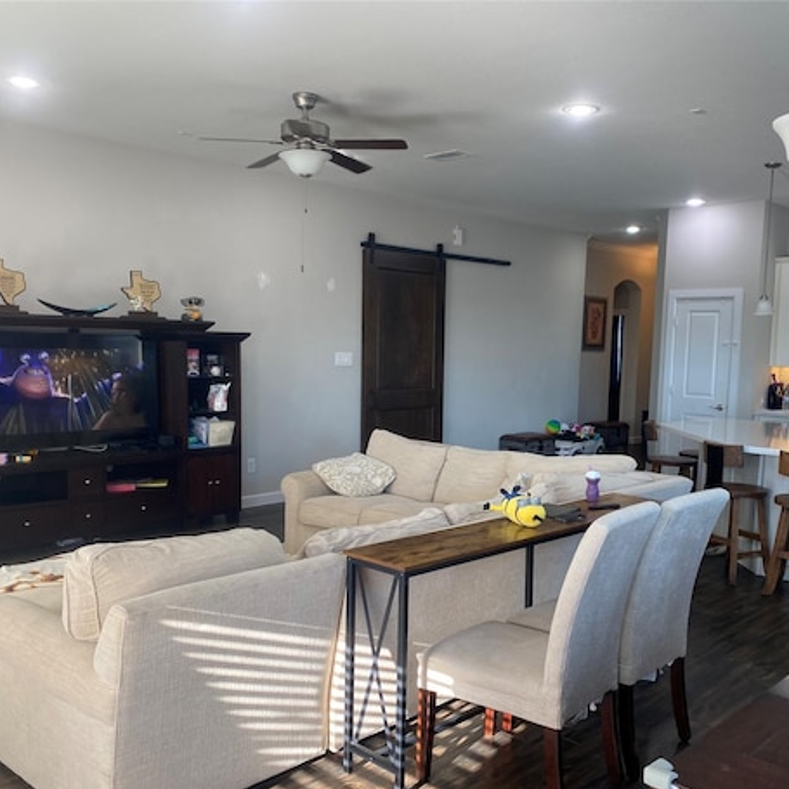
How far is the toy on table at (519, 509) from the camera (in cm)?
294.6
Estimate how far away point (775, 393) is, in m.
7.938
